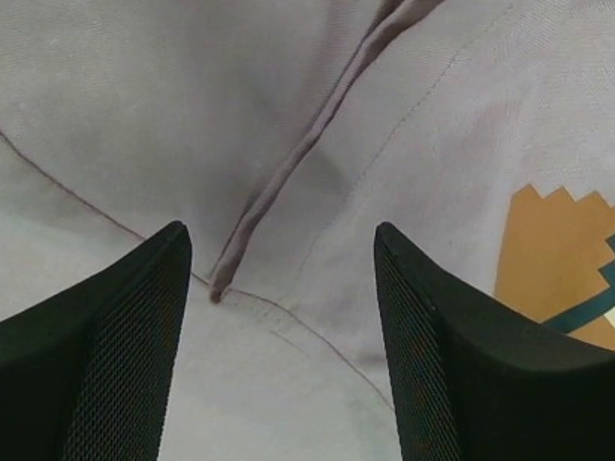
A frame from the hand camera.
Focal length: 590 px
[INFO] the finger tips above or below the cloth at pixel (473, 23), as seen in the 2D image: below
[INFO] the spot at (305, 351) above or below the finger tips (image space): below
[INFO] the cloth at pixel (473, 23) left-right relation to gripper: right
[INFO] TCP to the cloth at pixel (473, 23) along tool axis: 0.042 m
